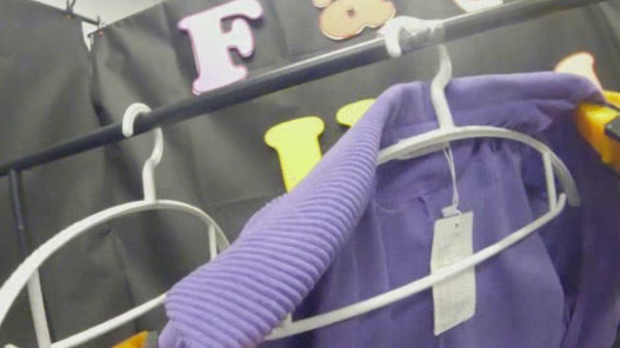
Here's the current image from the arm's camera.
Q1. how far is the surface at [458, 125] from the rail located at [305, 73] in real life
A1. 123 mm

Q2. The surface at [464, 59] or the rail located at [305, 73], which one's closer?
A2. the rail located at [305, 73]

Q3. closer to camera: the surface at [130, 219] or the surface at [458, 125]?
A3. the surface at [458, 125]

Q4. is the surface at [150, 191] closer than 100 mm to the camera
A4. no

Q5. ok so the surface at [419, 346] and the surface at [173, 11], which one is further away from the camera in this shot
A5. The surface at [173, 11] is more distant.

